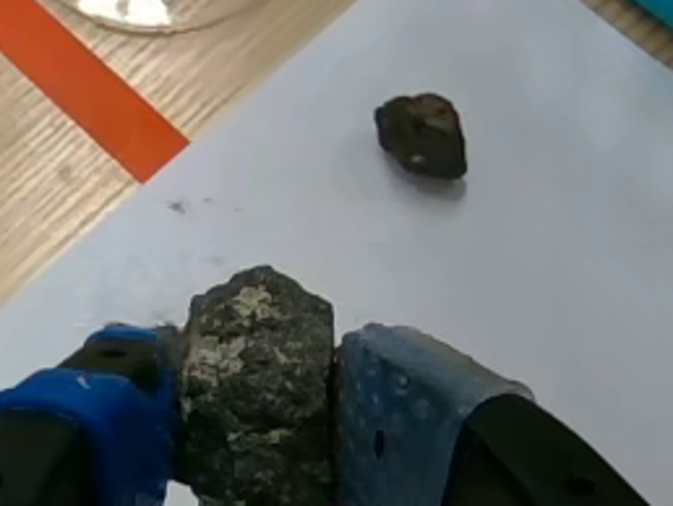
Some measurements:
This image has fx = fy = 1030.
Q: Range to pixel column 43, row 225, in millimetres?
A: 287 millimetres
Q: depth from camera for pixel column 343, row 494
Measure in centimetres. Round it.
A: 14 centimetres
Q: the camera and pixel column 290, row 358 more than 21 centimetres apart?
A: no
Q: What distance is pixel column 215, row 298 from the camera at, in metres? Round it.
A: 0.15 metres
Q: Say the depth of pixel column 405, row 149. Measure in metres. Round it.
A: 0.30 metres
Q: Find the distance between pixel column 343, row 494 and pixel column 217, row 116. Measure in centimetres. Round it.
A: 19 centimetres
